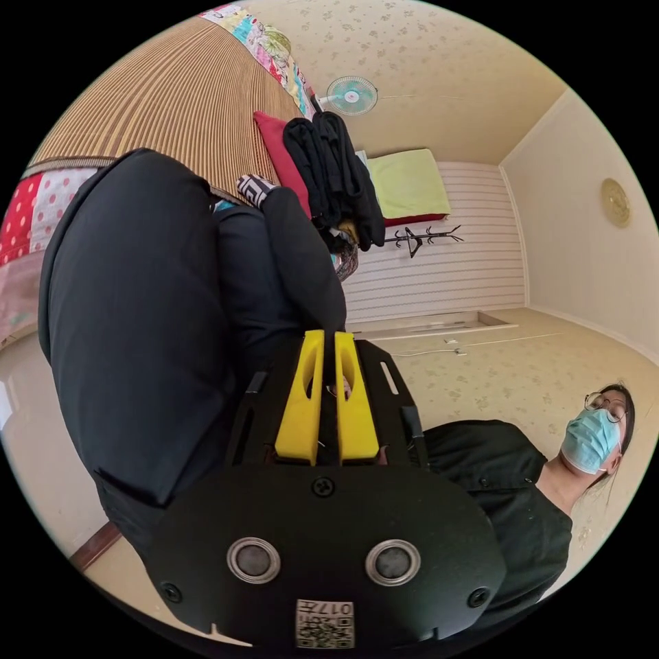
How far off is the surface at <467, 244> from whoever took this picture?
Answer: approximately 2.32 m
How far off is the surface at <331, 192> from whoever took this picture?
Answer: approximately 0.52 m
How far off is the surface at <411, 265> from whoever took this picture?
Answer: approximately 2.65 m
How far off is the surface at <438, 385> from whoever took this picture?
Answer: approximately 1.07 m
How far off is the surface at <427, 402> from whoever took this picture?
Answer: approximately 0.95 m
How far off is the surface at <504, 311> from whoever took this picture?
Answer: approximately 2.25 m
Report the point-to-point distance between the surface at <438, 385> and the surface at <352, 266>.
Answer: approximately 1.00 m
